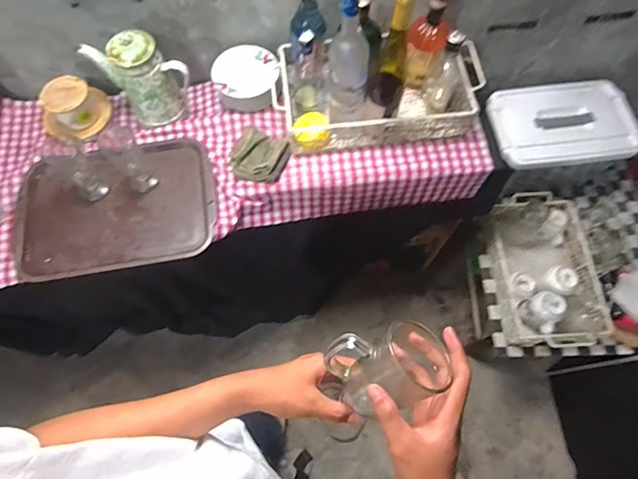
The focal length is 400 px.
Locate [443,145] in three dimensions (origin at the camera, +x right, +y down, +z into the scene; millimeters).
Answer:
(284, -215, 925)

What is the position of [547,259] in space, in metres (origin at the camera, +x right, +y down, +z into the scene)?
(0.675, 0.061, 1.196)

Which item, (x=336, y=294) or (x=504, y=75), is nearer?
(x=504, y=75)

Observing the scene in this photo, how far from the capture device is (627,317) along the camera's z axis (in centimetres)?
105.5

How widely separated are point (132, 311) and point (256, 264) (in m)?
0.501

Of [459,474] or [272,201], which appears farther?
[459,474]

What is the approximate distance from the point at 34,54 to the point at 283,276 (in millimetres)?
1033

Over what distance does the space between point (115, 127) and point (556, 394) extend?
1694 mm

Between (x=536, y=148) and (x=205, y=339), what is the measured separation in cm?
125.7

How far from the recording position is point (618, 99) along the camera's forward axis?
115.2 cm

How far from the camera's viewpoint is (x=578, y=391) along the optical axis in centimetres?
140.5

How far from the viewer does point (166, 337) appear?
146.8 centimetres

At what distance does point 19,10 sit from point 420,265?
50.94 inches

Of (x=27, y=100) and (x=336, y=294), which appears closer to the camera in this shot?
(x=27, y=100)

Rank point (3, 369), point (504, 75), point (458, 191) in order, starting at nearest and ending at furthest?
point (458, 191) → point (504, 75) → point (3, 369)

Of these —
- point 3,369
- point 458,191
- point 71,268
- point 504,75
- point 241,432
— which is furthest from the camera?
point 3,369

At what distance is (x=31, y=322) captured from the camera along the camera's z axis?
1357 mm

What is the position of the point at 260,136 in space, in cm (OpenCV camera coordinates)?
(-13.4, -23.1, 89.6)

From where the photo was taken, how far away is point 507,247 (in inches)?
47.25

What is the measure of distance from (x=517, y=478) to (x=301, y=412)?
133.4 cm

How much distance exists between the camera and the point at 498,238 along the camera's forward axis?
1151 millimetres

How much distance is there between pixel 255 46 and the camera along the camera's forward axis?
3.120 feet

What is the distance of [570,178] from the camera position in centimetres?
129.3
